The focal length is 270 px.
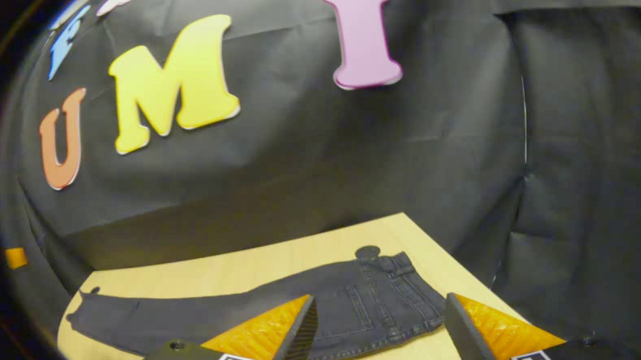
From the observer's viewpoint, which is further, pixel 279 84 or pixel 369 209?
pixel 369 209

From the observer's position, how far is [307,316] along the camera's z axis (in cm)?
11.7

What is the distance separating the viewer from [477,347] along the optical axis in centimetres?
6.6

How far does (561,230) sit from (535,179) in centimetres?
20.2

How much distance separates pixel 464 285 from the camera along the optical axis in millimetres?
335

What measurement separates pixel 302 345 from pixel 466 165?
0.653m

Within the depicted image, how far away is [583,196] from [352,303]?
679 mm

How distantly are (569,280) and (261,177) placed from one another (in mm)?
978

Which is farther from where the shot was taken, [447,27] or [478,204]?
[478,204]

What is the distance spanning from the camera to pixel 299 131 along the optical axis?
55.3 centimetres

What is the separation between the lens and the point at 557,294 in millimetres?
512

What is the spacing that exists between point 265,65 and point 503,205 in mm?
772

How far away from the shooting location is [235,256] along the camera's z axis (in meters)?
0.615

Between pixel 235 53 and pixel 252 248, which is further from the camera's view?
pixel 252 248

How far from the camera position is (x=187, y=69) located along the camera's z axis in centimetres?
48.8

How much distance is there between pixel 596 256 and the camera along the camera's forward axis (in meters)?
0.385

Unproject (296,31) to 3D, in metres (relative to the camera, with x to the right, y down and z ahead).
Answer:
(-0.071, -0.363, 0.482)

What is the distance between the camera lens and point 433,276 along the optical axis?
0.388m

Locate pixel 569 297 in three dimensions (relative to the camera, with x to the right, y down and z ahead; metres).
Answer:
(0.792, 0.444, 0.468)

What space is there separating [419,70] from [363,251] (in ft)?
1.589

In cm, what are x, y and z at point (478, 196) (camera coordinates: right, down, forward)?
(43.3, 4.8, 62.1)
